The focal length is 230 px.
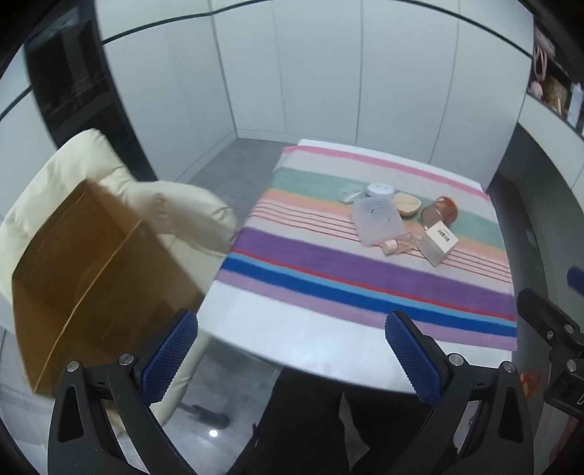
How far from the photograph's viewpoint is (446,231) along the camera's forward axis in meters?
0.31

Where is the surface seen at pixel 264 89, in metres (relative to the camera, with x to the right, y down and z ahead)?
(-0.164, -0.978, 1.145)

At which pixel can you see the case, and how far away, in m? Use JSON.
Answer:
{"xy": [377, 219], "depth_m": 0.351}

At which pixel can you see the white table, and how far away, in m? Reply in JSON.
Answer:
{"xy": [321, 347], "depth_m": 0.274}

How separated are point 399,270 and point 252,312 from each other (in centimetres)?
23.7

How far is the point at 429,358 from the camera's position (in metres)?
0.06

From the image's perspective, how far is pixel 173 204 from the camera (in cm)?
38.4

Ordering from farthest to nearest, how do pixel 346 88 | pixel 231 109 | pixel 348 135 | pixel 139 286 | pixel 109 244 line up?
pixel 231 109, pixel 348 135, pixel 346 88, pixel 109 244, pixel 139 286

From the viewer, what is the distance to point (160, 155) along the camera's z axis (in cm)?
99.9

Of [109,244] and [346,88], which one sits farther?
[346,88]

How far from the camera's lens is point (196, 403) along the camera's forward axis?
57.8 cm

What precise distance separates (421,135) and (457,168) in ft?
0.99

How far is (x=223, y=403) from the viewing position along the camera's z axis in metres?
0.58

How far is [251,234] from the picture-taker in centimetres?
38.8

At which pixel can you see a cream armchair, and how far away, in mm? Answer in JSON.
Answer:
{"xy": [175, 216], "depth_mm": 404}

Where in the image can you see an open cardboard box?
(95,270)

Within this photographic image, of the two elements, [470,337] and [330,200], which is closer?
[470,337]

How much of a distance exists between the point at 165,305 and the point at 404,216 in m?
0.43

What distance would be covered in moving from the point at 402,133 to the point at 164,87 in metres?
1.31

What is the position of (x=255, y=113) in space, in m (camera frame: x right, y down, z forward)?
(-0.235, -0.903, 1.313)

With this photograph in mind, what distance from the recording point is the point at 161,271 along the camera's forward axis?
0.785ft
